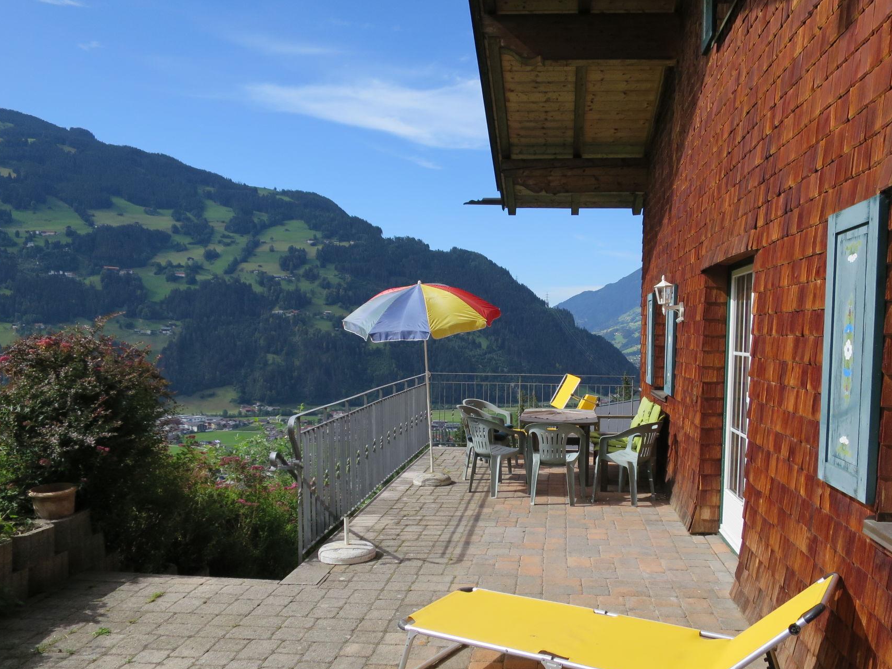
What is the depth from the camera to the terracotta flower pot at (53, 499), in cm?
437.5
